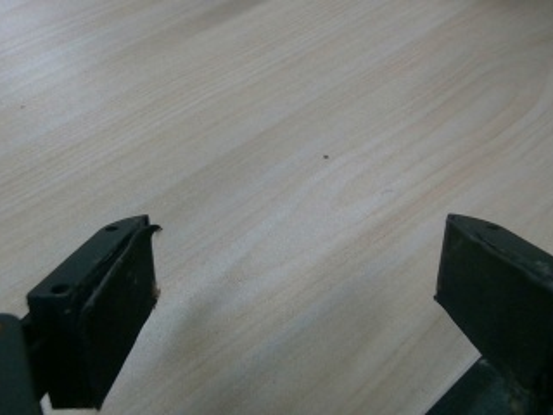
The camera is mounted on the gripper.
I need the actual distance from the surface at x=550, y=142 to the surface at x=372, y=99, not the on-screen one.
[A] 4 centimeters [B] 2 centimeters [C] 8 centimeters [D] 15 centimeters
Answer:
C
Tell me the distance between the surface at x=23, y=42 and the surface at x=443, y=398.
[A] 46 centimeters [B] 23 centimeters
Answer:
B
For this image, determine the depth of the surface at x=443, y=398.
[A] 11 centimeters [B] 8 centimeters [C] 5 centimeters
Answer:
A
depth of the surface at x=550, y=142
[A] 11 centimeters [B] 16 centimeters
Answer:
B
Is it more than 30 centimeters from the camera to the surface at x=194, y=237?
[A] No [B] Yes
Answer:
A
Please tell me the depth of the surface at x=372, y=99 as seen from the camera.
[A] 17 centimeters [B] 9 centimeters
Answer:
A
